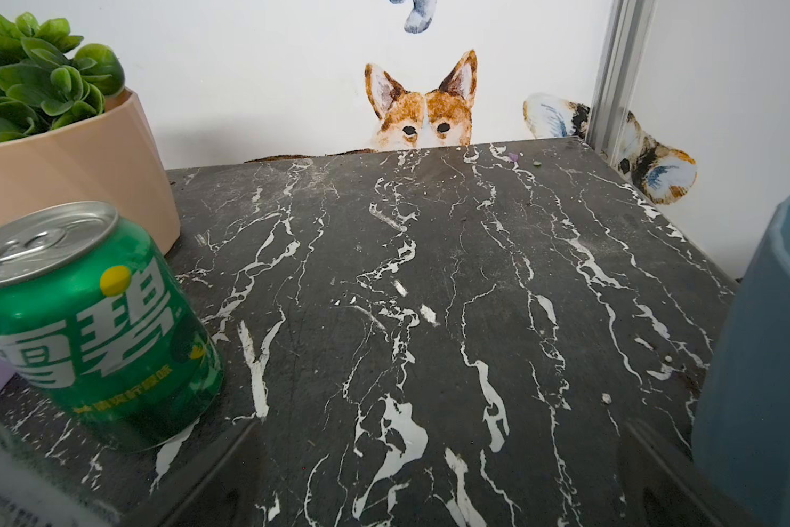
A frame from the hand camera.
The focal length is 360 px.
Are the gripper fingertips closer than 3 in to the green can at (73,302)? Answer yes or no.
no
